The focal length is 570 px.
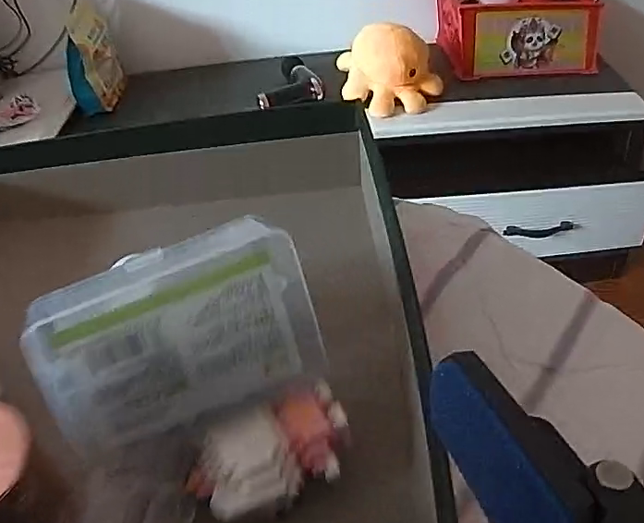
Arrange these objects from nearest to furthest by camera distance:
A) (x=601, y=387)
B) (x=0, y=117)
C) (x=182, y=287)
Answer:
1. (x=182, y=287)
2. (x=601, y=387)
3. (x=0, y=117)

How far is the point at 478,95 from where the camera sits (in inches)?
40.72

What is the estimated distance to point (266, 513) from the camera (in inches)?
7.09

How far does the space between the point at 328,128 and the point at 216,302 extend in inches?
6.26

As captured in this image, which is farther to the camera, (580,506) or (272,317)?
(272,317)

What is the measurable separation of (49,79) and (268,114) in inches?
42.71

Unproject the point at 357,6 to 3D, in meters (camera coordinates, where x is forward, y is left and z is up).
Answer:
(1.173, -0.097, 0.553)

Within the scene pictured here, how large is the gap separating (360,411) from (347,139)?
0.506ft

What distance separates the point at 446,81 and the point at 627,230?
1.707 feet

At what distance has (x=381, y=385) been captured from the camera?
23.0 centimetres

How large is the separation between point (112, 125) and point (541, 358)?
1030mm

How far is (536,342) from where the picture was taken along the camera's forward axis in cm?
24.0

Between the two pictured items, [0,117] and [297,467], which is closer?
[297,467]

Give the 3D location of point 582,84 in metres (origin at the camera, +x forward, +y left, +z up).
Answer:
(1.039, -0.549, 0.333)

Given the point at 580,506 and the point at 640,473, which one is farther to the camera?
the point at 640,473

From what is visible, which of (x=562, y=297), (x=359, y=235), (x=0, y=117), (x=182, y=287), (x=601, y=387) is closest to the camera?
(x=182, y=287)

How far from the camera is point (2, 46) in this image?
44.75 inches

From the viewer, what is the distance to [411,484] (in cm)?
19.3

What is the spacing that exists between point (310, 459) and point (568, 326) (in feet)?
0.44

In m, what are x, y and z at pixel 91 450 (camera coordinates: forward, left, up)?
(0.180, 0.077, -0.068)

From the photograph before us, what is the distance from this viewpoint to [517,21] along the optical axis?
100.0 centimetres

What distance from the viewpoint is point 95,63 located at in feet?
3.47

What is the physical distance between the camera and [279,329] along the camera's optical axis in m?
0.19
